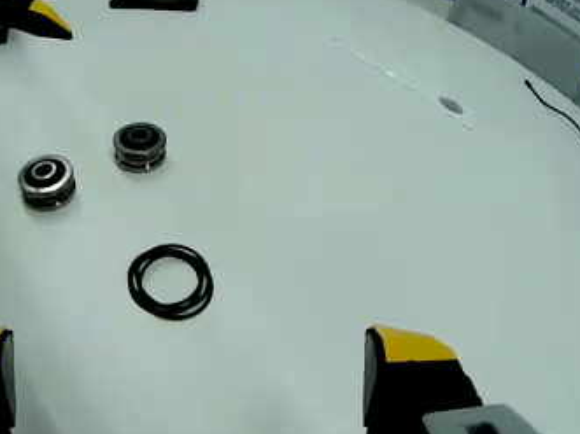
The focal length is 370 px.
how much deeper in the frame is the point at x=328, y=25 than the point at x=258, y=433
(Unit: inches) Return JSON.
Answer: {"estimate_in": 16.7}
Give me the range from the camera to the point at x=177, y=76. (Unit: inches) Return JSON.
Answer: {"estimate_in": 14.5}
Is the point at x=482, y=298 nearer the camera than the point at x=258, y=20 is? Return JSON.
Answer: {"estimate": true}
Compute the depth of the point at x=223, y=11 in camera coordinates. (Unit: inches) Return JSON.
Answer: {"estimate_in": 21.5}
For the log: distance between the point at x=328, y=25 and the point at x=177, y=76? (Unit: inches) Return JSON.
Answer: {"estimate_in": 13.7}
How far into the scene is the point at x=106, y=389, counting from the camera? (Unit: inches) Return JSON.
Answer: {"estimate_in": 6.2}
